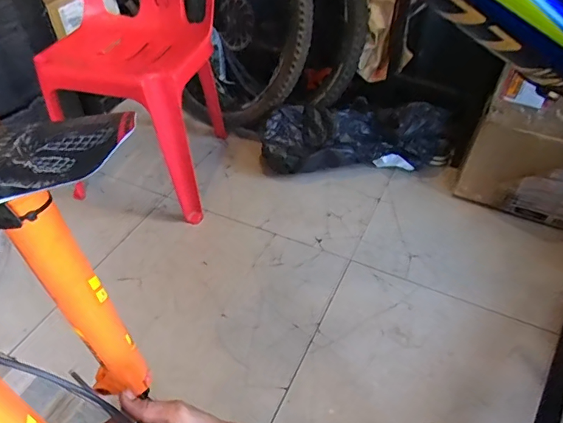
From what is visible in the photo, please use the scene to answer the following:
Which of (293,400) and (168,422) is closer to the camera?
(168,422)

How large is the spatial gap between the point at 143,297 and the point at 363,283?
549 millimetres

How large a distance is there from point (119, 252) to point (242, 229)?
0.34 m

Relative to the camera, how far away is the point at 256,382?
94.2cm

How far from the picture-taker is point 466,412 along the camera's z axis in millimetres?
897

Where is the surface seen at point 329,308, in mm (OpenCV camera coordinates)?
(118, 237, 1086)

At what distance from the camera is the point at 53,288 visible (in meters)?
0.41

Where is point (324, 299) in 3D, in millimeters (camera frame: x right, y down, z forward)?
(107, 219, 1110)

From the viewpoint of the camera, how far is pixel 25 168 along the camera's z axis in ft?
0.76

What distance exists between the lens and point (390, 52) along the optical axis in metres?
1.43

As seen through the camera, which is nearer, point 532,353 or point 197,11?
point 532,353

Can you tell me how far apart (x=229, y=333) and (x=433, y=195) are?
76.6cm

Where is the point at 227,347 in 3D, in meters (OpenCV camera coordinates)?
(-0.123, 0.306, 0.997)

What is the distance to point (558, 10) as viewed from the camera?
0.30 m

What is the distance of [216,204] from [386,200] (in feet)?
1.66

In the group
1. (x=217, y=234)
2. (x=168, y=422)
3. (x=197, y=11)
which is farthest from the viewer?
(x=197, y=11)

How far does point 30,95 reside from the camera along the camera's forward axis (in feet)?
4.47

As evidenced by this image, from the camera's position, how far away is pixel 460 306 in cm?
108.5

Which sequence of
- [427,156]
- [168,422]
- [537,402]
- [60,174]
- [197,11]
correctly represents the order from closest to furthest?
[60,174] < [168,422] < [537,402] < [427,156] < [197,11]

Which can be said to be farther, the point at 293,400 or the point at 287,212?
the point at 287,212

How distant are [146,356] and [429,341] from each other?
63.2cm

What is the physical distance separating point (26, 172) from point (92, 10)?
4.056 feet

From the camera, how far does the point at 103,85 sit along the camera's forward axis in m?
1.05
